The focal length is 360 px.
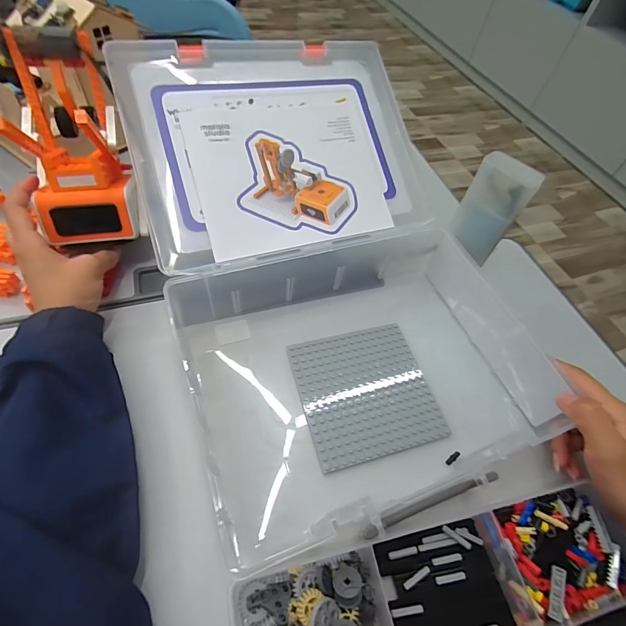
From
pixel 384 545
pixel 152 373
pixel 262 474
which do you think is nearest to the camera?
pixel 384 545

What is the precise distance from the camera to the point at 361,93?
427mm

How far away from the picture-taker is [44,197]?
1.129ft

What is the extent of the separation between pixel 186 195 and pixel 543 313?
47.4cm

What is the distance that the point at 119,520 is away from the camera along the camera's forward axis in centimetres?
25.1

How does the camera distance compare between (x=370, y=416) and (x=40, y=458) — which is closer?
(x=40, y=458)

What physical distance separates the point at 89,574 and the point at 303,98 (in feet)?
1.507

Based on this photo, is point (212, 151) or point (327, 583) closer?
point (327, 583)

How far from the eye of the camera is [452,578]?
274 mm

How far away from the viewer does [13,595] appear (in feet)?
0.641

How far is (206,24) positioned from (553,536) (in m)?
1.050

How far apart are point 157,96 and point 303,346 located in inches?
11.34

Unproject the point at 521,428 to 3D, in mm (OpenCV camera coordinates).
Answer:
(207, 115, 361)

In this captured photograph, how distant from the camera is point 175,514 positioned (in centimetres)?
28.7

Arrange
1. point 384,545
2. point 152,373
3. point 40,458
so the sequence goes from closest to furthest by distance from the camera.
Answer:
point 40,458 → point 384,545 → point 152,373

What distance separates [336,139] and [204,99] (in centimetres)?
14.4

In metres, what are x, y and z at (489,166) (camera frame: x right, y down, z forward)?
(0.168, -0.139, 0.344)

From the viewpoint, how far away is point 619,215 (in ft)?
4.758

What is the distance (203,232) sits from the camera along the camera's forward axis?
0.353 m

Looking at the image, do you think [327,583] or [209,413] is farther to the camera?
[209,413]

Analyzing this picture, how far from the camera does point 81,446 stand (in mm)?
266

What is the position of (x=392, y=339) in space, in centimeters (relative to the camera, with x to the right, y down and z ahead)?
(8.6, 2.9, 39.3)

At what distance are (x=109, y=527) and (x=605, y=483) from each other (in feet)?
1.172
